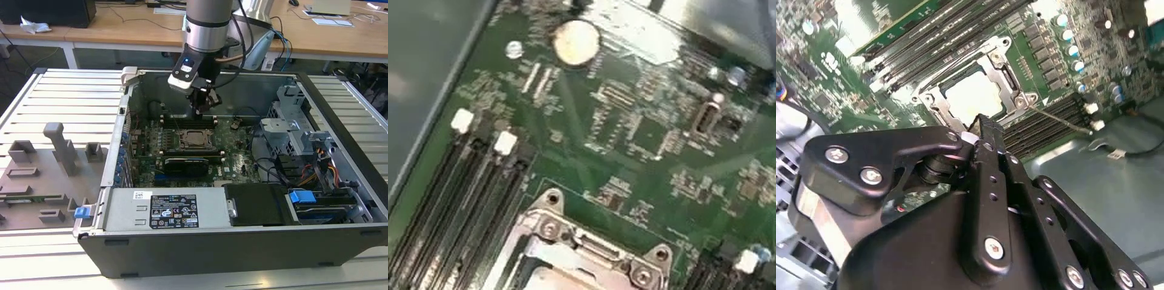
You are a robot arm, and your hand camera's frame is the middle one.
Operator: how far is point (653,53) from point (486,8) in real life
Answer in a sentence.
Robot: Point (486,8) and point (653,53) are 7.8cm apart.
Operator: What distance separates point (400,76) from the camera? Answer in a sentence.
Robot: From the look of it, point (400,76) is 16.6cm from the camera.
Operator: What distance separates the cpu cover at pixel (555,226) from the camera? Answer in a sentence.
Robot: From the lens, the cpu cover at pixel (555,226) is about 22.4cm away.
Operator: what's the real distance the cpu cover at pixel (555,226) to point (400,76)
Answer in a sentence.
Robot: In the real scene, the cpu cover at pixel (555,226) and point (400,76) are separated by 9.6cm, point to point.
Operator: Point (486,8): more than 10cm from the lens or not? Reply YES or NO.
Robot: YES.
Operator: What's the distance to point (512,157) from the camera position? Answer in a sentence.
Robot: In this image, the depth of point (512,157) is roughly 21.9cm.
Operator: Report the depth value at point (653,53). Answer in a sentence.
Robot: Along the camera's viewing axis, point (653,53) is 23.9cm out.
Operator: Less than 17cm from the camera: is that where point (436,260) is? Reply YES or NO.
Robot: NO.
